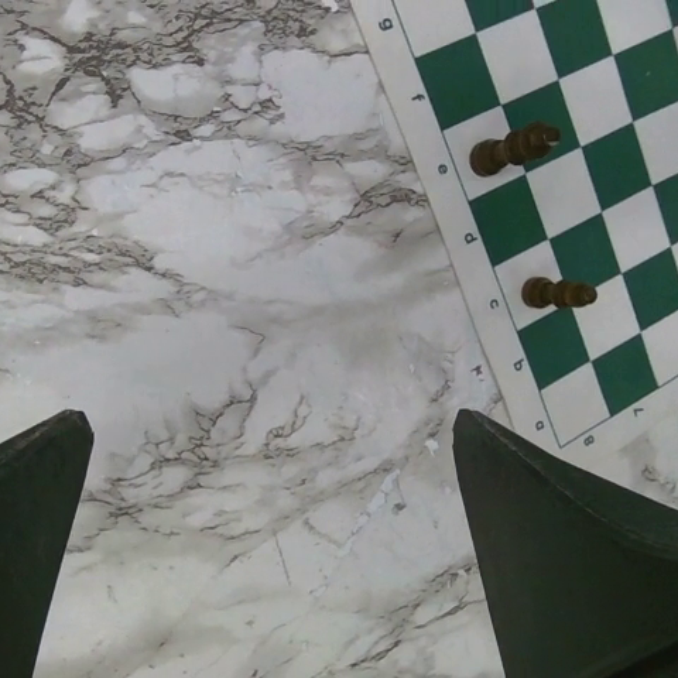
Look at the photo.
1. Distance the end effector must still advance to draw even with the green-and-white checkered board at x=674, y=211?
roughly 199 mm
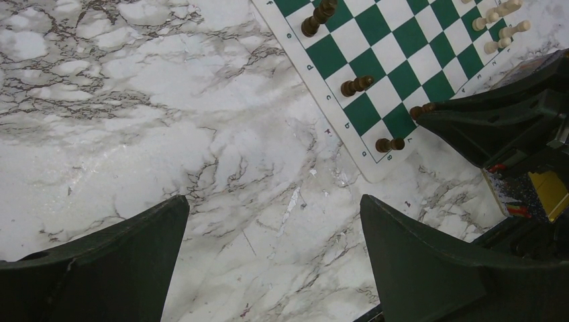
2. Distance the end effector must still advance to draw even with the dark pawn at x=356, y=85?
roughly 167 mm
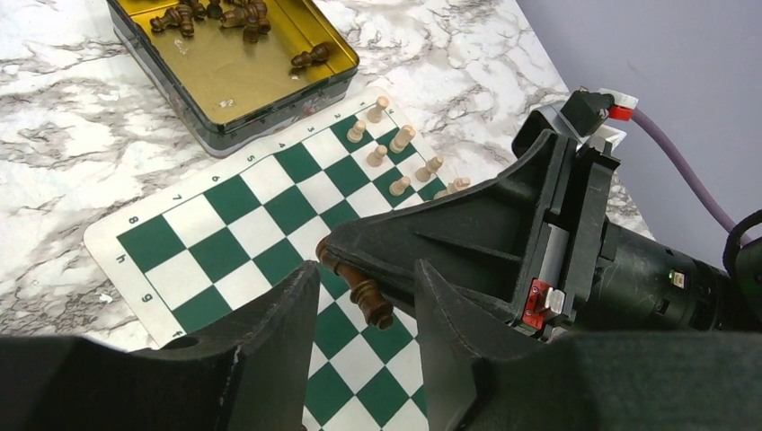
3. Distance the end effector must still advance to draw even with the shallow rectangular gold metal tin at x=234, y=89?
roughly 271 mm
